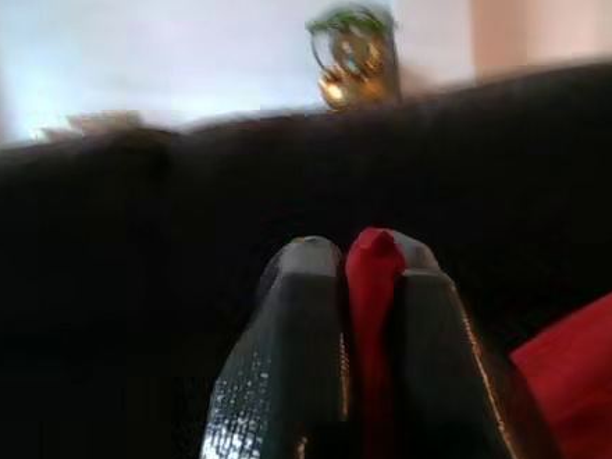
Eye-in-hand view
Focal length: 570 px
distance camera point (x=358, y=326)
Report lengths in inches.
2.7 inches from the camera.
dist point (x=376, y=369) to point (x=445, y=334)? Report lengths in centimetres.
The distance is about 0.9 centimetres.
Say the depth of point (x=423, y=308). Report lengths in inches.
I'd say 2.6 inches.
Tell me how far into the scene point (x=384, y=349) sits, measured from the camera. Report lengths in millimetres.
It's 67 millimetres away.
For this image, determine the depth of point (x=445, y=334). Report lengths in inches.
The depth is 2.5 inches.
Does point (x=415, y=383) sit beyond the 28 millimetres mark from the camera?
yes
